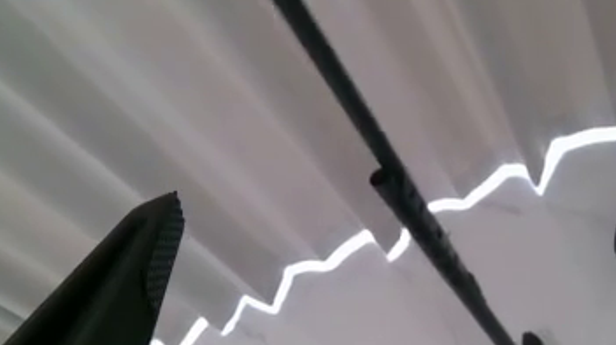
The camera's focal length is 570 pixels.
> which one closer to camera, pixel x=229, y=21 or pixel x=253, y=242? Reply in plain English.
Pixel x=229, y=21 is closest.
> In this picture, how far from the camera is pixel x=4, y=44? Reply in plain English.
1.12 metres from the camera.
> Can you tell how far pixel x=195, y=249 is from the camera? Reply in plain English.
About 1.48 metres.
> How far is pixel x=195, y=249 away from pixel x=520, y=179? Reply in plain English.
About 0.85 metres.
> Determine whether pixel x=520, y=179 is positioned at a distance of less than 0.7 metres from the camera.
no
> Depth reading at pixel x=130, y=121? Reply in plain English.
I'd say 1.25 metres.
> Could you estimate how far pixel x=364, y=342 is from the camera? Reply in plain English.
It's about 1.35 metres away.
